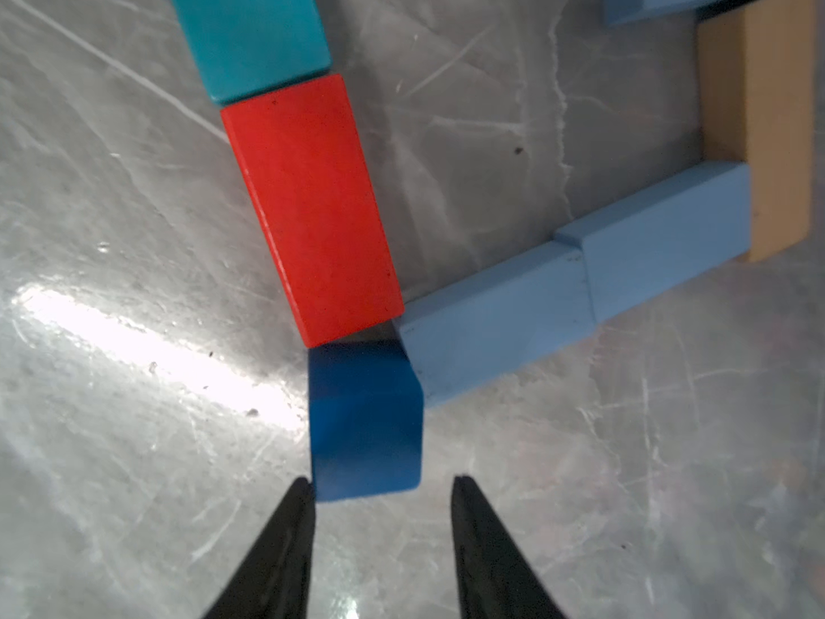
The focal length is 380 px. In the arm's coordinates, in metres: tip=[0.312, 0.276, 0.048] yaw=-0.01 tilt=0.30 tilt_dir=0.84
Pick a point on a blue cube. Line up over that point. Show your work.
Blue cube: pixel (364, 421)
Where the gripper would land: (377, 489)
Offset right in the picture ≈ -0.003 m
Offset up in the picture ≈ 0.019 m
Picture right, in the arm's axes = (cos(yaw), sin(yaw)) = (cos(-0.01), sin(-0.01)) = (1.000, -0.010)
Picture up, in the arm's axes = (-sin(yaw), cos(yaw)) = (0.010, 1.000)
Move = offset right × picture right + offset up × picture up = -0.003 × (1.000, -0.010) + 0.019 × (0.010, 1.000) = (-0.003, 0.019) m
New position = tip + move = (0.312, 0.276) + (-0.003, 0.019) = (0.309, 0.295) m
Distance to move = √((-0.003)² + 0.019²) = 0.019 m
Already lined up (within 0.02 m)? 0.019 < 0.02, so yes
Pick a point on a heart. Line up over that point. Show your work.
Heart: pixel (312, 204)
Where the gripper would land: (377, 489)
Offset right in the picture ≈ -0.015 m
Offset up in the picture ≈ 0.068 m
Picture right, in the arm's axes = (cos(yaw), sin(yaw)) = (cos(-0.01), sin(-0.01)) = (1.000, -0.010)
Picture up, in the arm's axes = (-sin(yaw), cos(yaw)) = (0.010, 1.000)
Move = offset right × picture right + offset up × picture up = -0.015 × (1.000, -0.010) + 0.068 × (0.010, 1.000) = (-0.014, 0.068) m
New position = tip + move = (0.312, 0.276) + (-0.014, 0.068) = (0.298, 0.344) m
Distance to move = √((-0.014)² + 0.068²) = 0.069 m
Already lined up (within 0.02 m)? 0.069 ≥ 0.02, so no
